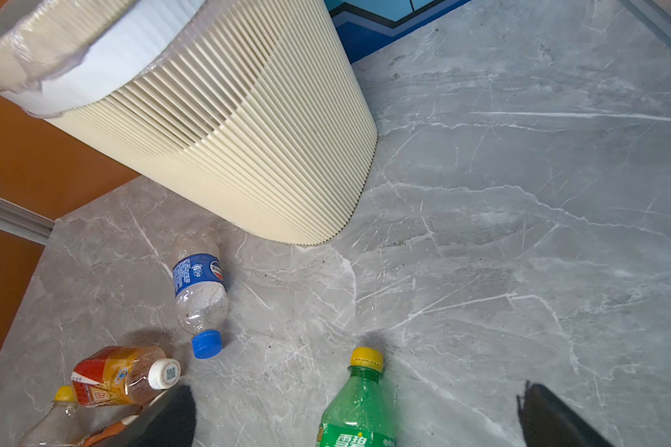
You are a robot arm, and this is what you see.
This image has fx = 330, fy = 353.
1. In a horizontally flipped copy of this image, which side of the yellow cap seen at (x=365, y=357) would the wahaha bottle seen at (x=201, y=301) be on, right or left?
Right.
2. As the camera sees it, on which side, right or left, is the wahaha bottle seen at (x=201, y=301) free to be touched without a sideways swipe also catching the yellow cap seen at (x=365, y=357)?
Left.
